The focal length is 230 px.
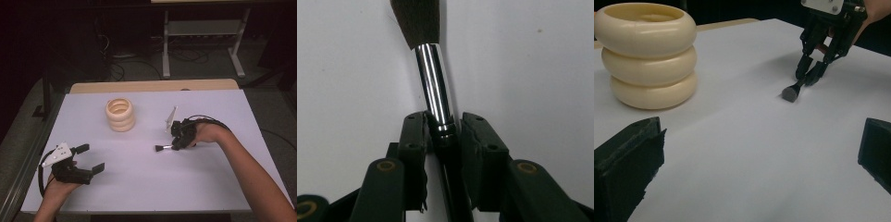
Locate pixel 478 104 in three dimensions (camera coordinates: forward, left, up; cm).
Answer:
(11.8, -1.6, 0.3)

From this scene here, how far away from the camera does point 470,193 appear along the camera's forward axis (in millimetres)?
82

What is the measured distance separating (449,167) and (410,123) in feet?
0.08

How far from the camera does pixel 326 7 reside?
0.11 metres

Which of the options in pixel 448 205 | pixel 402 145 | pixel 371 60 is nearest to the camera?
pixel 402 145

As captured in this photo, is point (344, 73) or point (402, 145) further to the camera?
point (344, 73)

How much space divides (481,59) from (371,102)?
0.06 metres

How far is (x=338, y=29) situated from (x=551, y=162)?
12.9 cm

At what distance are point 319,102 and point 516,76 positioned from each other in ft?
0.33

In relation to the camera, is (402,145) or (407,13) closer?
(402,145)

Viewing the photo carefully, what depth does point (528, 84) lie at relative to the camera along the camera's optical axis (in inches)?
4.78

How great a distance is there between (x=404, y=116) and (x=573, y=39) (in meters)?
0.10

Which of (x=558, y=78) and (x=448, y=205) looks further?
(x=558, y=78)

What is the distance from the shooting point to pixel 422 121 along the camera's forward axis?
0.09 m

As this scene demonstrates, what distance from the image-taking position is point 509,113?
0.392ft

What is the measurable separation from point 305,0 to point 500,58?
0.10m

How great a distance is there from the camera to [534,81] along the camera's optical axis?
0.400 ft

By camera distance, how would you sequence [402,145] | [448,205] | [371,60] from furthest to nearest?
[371,60]
[448,205]
[402,145]

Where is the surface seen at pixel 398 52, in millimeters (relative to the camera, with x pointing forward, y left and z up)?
(113, 24, 30)

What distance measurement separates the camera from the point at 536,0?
12.4 cm

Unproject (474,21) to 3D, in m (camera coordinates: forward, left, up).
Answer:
(0.119, -0.015, 0.047)

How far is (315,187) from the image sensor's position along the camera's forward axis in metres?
0.10

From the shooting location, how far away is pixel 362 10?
0.11 meters
